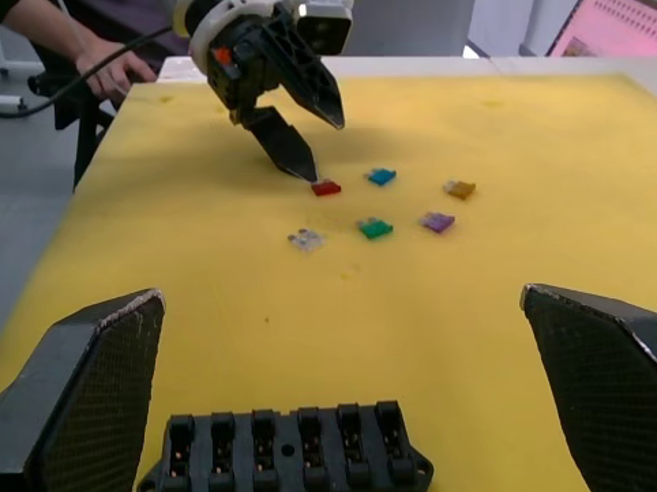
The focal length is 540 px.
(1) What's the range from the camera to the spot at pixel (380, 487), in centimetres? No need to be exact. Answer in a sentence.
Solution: Measured from the camera, the spot at pixel (380, 487) is 19 centimetres away.
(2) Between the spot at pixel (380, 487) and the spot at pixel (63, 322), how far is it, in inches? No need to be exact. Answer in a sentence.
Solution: The real-world distance between the spot at pixel (63, 322) and the spot at pixel (380, 487) is approximately 6 inches.
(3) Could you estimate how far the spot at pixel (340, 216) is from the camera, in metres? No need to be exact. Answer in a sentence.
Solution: The camera sees the spot at pixel (340, 216) at a depth of 0.37 metres.
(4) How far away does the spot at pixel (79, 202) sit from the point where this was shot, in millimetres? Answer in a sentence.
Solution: From the viewpoint of this photo, the spot at pixel (79, 202) is 371 millimetres away.
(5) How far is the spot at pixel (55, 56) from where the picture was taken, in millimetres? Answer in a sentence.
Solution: The spot at pixel (55, 56) is at a depth of 945 millimetres.
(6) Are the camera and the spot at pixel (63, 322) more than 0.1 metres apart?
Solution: Nope.
